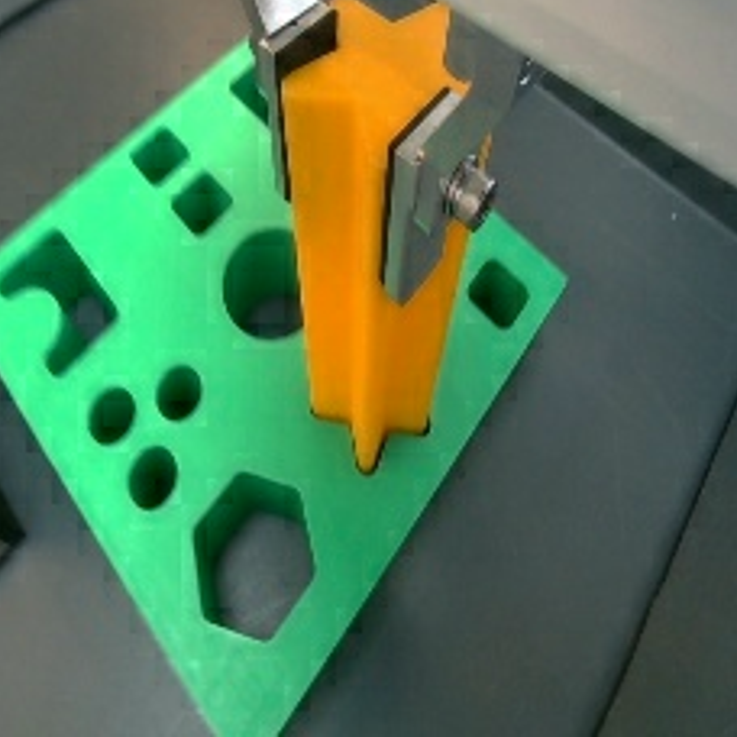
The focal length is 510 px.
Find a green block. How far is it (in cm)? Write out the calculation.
Location: (121, 321)
Opposite edges: (9, 242), (418, 515)
Size in the image = √((418 − 9)² + (515 − 242)²) = 492 px
Actual size ≈ 23.9 cm
Distance = focal length × actual size ÷ size in the image = 510 × 23.9 ÷ 492 = 24.8 cm
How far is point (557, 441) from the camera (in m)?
0.29
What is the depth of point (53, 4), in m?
0.43
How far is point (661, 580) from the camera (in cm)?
25.7
